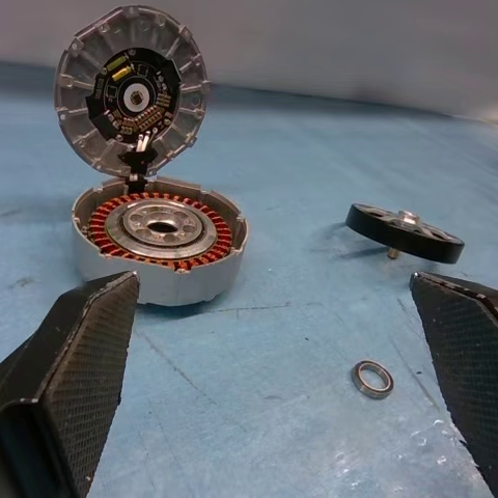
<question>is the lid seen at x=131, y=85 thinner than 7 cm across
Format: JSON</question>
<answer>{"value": false}</answer>
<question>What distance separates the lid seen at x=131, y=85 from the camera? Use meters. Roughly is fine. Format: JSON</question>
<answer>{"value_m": 0.23}</answer>
